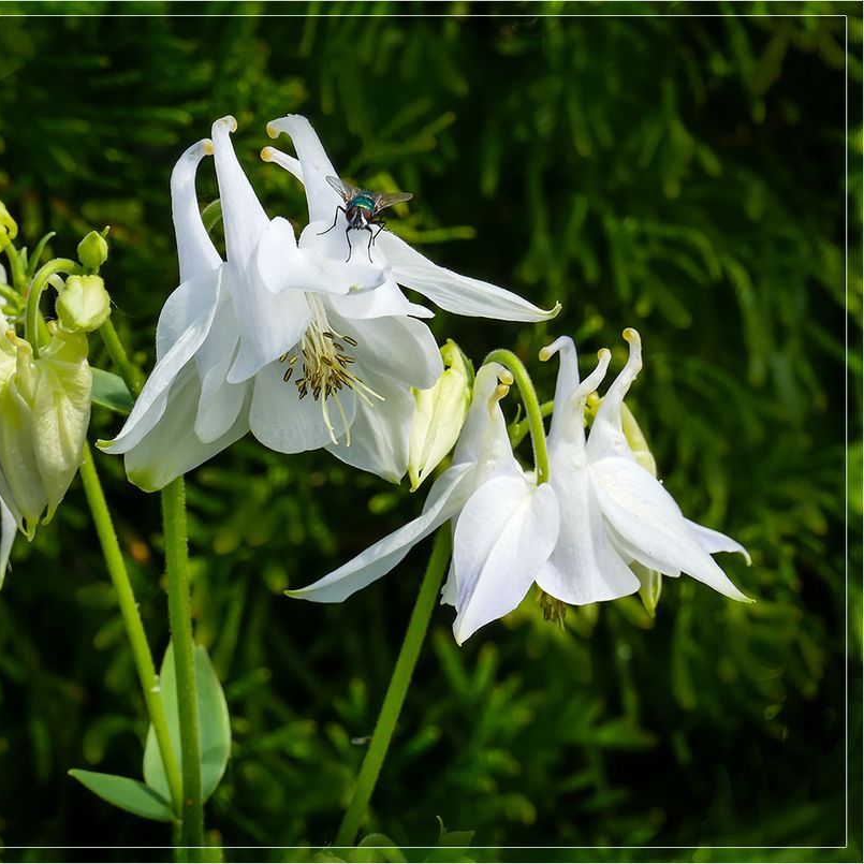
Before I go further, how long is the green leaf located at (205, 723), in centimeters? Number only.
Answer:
2.1
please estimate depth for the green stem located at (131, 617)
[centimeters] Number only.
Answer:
21.0
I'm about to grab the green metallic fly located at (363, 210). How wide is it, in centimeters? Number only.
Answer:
1.1
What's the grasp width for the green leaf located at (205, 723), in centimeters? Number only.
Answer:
1.0
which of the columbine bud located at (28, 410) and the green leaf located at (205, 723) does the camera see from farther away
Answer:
green leaf
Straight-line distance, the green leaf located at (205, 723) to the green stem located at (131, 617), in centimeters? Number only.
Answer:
2.3
